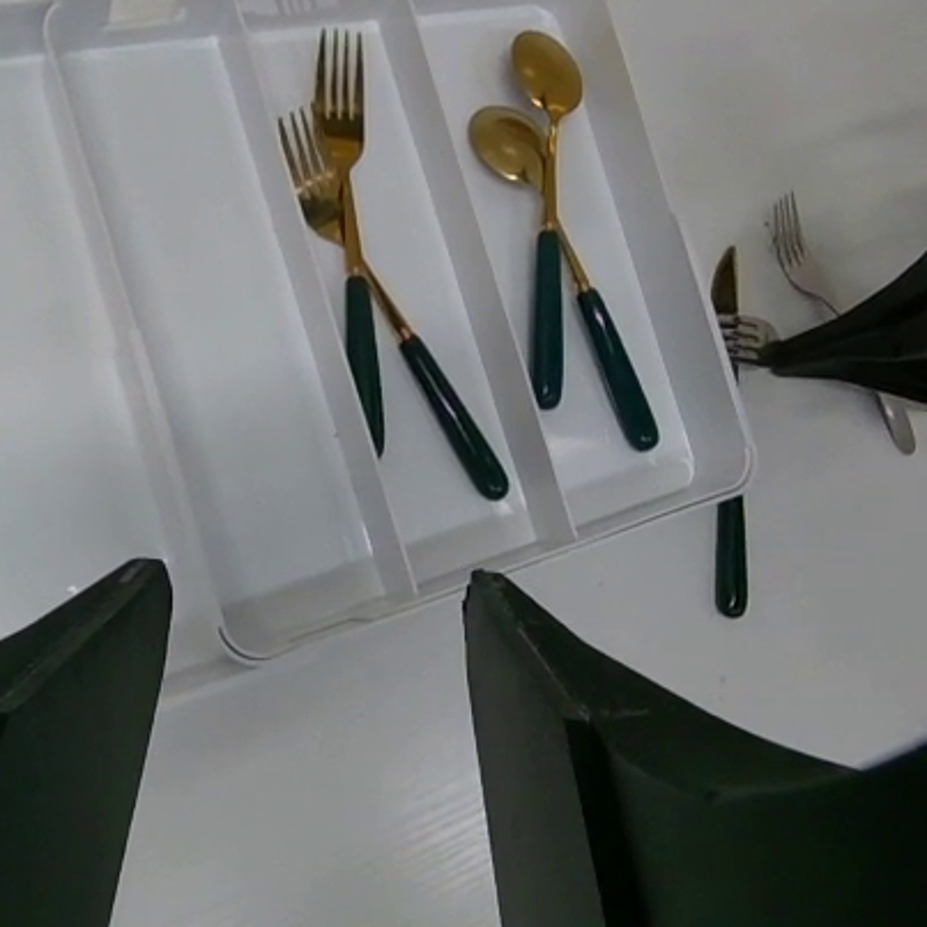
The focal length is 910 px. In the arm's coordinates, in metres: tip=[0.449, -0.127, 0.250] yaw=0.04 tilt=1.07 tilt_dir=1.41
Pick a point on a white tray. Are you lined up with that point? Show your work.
White tray: at (74, 290)
Going straight down, the gripper lands at: (144, 605)
Offset right in the image ≈ -0.033 m
Offset up in the image ≈ 0.127 m
Image right, in the arm's axes = (cos(yaw), sin(yaw)) = (cos(0.04), sin(0.04)) = (0.999, 0.040)
Image up, in the arm's axes = (-sin(yaw), cos(yaw)) = (-0.040, 0.999)
Move = offset right × image right + offset up × image up = -0.033 × (0.999, 0.040) + 0.127 × (-0.040, 0.999) = (-0.038, 0.126) m
New position = tip + move = (0.449, -0.127) + (-0.038, 0.126) = (0.411, -0.001) m
Distance to move = √((-0.038)² + 0.126²) = 0.132 m
Lined up (within 0.02 m)? 0.132 ≥ 0.02, so no
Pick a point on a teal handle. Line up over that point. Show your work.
Teal handle: at (631, 405)
Going straight down, the gripper lands at: (144, 605)
Offset right in the image ≈ 0.225 m
Offset up in the image ≈ 0.097 m
Image right, in the arm's axes = (cos(yaw), sin(yaw)) = (cos(0.04), sin(0.04)) = (0.999, 0.040)
Image up, in the arm's axes = (-sin(yaw), cos(yaw)) = (-0.040, 0.999)
Move = offset right × image right + offset up × image up = 0.225 × (0.999, 0.040) + 0.097 × (-0.040, 0.999) = (0.221, 0.106) m
New position = tip + move = (0.449, -0.127) + (0.221, 0.106) = (0.670, -0.021) m
Distance to move = √(0.221² + 0.106²) = 0.245 m
Lined up before the move (within 0.02 m)? 0.245 ≥ 0.02, so no
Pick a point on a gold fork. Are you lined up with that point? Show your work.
Gold fork: at (313, 178)
Going straight down, the gripper lands at: (144, 605)
Offset right in the image ≈ 0.066 m
Offset up in the image ≈ 0.190 m
Image right, in the arm's axes = (cos(yaw), sin(yaw)) = (cos(0.04), sin(0.04)) = (0.999, 0.040)
Image up, in the arm's axes = (-sin(yaw), cos(yaw)) = (-0.040, 0.999)
Move = offset right × image right + offset up × image up = 0.066 × (0.999, 0.040) + 0.190 × (-0.040, 0.999) = (0.058, 0.192) m
New position = tip + move = (0.449, -0.127) + (0.058, 0.192) = (0.507, 0.065) m
Distance to move = √(0.058² + 0.192²) = 0.201 m
Lined up (within 0.02 m)? 0.201 ≥ 0.02, so no
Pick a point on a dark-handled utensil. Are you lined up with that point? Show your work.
Dark-handled utensil: at (732, 590)
Going straight down, the gripper lands at: (144, 605)
Offset right in the image ≈ 0.294 m
Offset up in the image ≈ 0.010 m
Image right, in the arm's axes = (cos(yaw), sin(yaw)) = (cos(0.04), sin(0.04)) = (0.999, 0.040)
Image up, in the arm's axes = (-sin(yaw), cos(yaw)) = (-0.040, 0.999)
Move = offset right × image right + offset up × image up = 0.294 × (0.999, 0.040) + 0.010 × (-0.040, 0.999) = (0.293, 0.022) m
New position = tip + move = (0.449, -0.127) + (0.293, 0.022) = (0.742, -0.105) m
Distance to move = √(0.293² + 0.022²) = 0.294 m
Lined up (within 0.02 m)? 0.294 ≥ 0.02, so no
